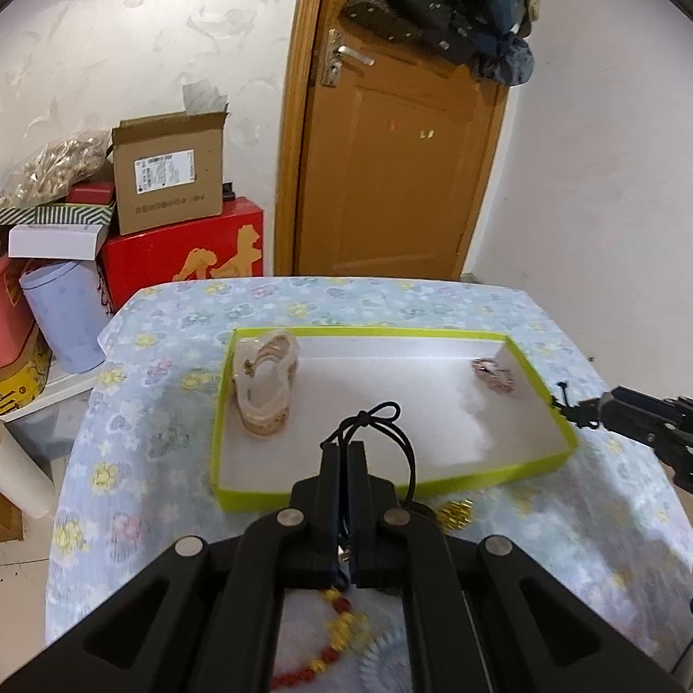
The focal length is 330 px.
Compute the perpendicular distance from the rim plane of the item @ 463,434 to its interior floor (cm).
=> approx. 3 cm
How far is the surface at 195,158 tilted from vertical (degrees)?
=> approx. 0 deg
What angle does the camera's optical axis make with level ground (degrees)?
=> approx. 39 deg
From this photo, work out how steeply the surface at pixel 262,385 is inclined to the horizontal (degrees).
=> approx. 5 deg
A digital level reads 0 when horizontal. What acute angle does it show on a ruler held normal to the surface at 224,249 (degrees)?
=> approx. 1 deg
